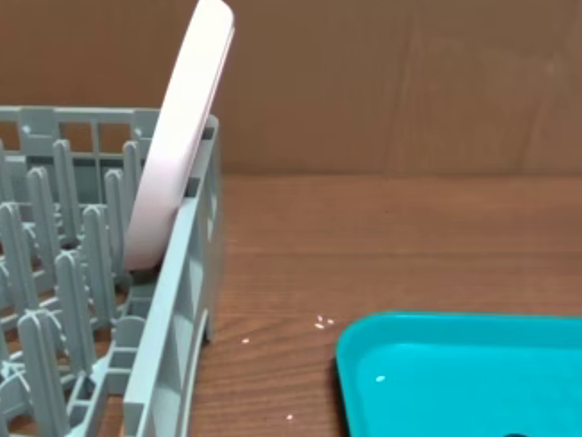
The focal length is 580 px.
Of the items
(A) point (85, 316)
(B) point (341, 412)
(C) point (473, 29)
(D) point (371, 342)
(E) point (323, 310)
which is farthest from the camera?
(C) point (473, 29)

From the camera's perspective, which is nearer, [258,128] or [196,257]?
[196,257]

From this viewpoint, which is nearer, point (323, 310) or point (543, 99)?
point (323, 310)

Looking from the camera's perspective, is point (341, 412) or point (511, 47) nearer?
point (341, 412)

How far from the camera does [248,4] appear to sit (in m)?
0.539

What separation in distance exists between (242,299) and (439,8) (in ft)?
1.092

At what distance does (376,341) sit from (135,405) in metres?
0.219

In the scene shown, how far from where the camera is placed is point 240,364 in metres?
0.358

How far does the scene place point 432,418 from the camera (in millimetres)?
330

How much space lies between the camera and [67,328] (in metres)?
0.302

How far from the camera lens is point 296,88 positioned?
0.583 metres

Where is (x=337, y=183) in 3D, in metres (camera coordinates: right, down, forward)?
(0.046, -0.035, 0.614)

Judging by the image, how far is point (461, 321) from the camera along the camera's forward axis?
0.388 metres

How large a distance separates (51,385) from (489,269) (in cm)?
35.4

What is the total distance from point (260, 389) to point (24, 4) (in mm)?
418

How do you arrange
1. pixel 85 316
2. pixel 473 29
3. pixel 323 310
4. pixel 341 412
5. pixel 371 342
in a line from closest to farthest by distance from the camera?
pixel 85 316 → pixel 341 412 → pixel 371 342 → pixel 323 310 → pixel 473 29

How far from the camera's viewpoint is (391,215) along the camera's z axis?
1.818 ft

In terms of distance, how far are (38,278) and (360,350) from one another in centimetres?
22.8

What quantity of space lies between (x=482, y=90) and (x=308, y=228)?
23.2 centimetres

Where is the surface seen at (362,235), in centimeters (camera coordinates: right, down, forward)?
(6.0, 1.5, 51.9)

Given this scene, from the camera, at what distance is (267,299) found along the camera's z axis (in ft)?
1.384

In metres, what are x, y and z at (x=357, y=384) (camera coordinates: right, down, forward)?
(0.038, 0.098, 0.346)

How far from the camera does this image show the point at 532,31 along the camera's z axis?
584 millimetres
